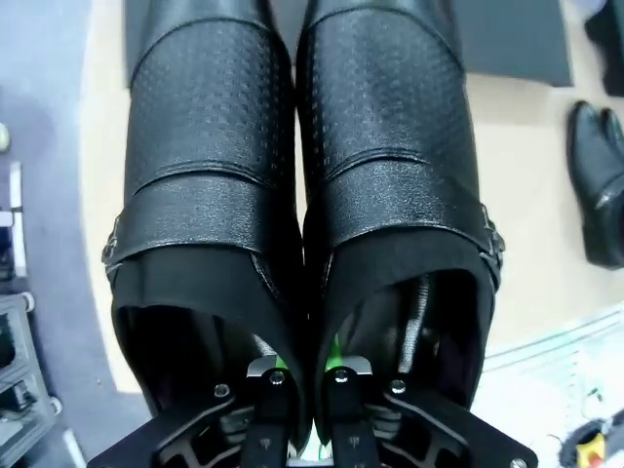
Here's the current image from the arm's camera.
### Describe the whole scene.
Seen from above, a pair of black shoes with straps and side buckles sits at the gripper over a pale surface. More dark footwear is at the right edge, and a flat dark grey item lies behind the pair. A grey floor with some equipment shows on the left, and a whitish area with a few colourful items is at the lower right.

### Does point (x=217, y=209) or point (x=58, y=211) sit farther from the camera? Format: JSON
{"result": "point (x=58, y=211)"}

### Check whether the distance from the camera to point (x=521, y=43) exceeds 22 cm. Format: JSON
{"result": true}

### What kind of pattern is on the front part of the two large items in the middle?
They have a textured pattern of small, regularly repeated dimples or perforations.

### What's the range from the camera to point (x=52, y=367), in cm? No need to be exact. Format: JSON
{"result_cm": 120}

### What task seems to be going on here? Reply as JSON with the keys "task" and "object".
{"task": "gripping or handling a pair of shoes", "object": "black shoes"}

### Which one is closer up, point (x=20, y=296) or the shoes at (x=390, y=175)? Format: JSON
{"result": "shoes at (x=390, y=175)"}

